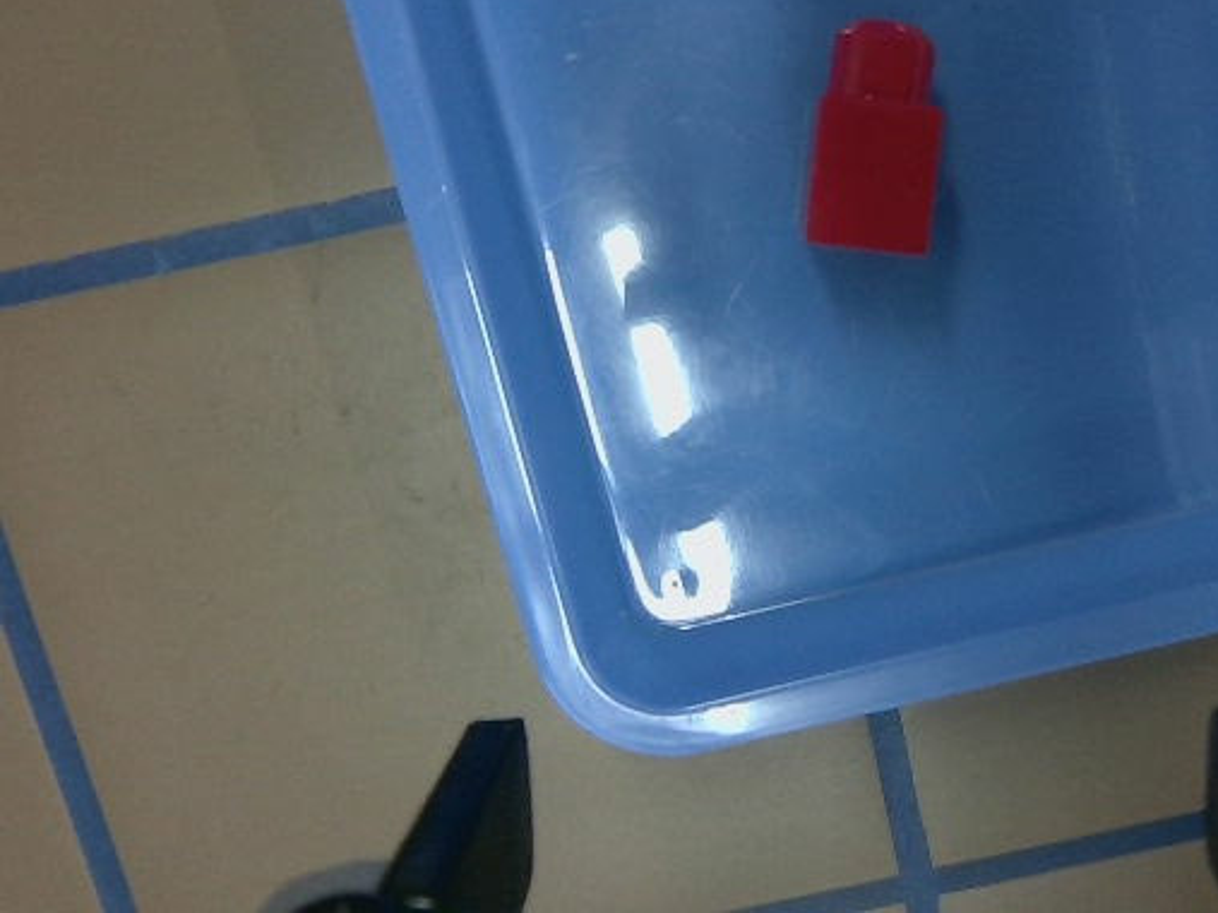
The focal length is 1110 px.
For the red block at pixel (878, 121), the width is 0.03m.
